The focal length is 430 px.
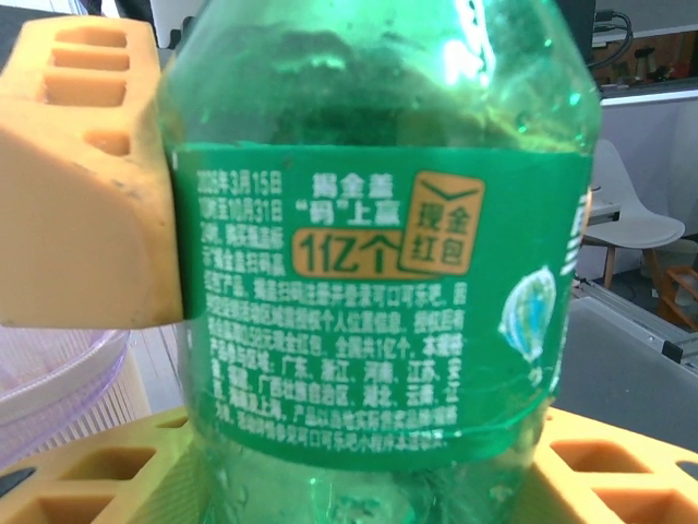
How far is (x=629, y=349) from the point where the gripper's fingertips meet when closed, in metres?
0.789

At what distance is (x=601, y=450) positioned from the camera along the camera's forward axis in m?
0.071

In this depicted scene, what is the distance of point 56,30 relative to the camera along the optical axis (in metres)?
0.070

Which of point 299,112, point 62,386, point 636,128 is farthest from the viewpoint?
point 636,128

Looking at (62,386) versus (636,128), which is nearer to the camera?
(62,386)

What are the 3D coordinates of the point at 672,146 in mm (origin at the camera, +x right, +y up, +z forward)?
(1787, 612, 2292)

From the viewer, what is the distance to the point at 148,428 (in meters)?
0.076

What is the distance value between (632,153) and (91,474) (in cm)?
276.2

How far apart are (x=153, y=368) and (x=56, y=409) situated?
416 millimetres

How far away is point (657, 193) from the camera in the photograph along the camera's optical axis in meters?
2.382

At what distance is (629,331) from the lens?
75.8 centimetres

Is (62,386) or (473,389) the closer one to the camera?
(473,389)

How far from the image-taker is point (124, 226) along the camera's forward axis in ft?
0.154

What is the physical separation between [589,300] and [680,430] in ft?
1.096

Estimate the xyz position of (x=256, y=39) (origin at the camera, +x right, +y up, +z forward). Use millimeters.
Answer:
(-10, 25, 48)

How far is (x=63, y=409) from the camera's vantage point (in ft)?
1.016

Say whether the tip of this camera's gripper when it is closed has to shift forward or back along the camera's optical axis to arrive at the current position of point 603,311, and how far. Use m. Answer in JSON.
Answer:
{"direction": "forward", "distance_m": 0.722}

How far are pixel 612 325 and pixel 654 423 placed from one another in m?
0.242

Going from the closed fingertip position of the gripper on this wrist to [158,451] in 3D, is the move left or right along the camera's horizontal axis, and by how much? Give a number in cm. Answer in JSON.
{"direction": "left", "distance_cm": 3.1}

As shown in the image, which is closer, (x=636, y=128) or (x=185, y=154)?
(x=185, y=154)

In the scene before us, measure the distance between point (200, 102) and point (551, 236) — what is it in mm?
45

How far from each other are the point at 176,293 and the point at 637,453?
0.073 metres

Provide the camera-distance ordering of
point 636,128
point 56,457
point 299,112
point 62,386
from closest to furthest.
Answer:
1. point 299,112
2. point 56,457
3. point 62,386
4. point 636,128

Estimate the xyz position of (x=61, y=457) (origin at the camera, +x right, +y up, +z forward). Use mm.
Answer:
(-45, -32, 67)

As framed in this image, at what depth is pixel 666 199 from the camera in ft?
7.898

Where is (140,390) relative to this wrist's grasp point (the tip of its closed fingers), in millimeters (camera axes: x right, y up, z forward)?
(-190, -87, 296)

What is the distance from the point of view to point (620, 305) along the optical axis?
32.28 inches
